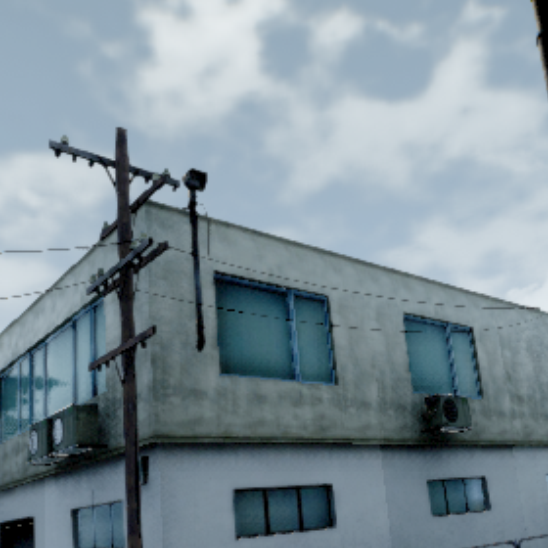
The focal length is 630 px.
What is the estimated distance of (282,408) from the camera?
551 inches

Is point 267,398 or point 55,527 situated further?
point 55,527

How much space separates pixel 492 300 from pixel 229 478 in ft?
41.2

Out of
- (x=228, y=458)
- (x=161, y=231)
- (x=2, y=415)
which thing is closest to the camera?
(x=228, y=458)

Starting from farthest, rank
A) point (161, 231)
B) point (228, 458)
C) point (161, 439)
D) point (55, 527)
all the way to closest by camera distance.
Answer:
point (55, 527) > point (161, 231) > point (228, 458) > point (161, 439)

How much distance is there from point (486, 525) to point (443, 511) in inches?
73.0

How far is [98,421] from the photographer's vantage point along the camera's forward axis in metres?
13.9

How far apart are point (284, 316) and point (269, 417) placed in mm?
2757

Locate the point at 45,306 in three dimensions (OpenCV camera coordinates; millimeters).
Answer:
(-6313, 1067, 17780)

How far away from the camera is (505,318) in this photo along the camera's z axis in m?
21.6

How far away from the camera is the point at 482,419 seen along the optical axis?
18710 mm

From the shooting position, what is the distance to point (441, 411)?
53.7 feet

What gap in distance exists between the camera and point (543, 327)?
75.6 ft

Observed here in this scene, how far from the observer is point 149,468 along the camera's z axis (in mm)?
12081

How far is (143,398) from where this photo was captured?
1239 cm

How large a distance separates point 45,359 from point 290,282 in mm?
7495

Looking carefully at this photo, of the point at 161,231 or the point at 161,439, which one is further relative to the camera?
the point at 161,231

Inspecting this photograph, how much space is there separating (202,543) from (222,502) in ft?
3.06

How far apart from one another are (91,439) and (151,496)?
218 cm

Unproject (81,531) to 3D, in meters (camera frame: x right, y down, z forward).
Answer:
(-4.69, 6.32, 14.55)

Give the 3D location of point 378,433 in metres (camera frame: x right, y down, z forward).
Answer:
(2.71, 4.21, 15.65)

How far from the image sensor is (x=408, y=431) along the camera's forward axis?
53.7ft

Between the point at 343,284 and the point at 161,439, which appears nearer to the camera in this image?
the point at 161,439
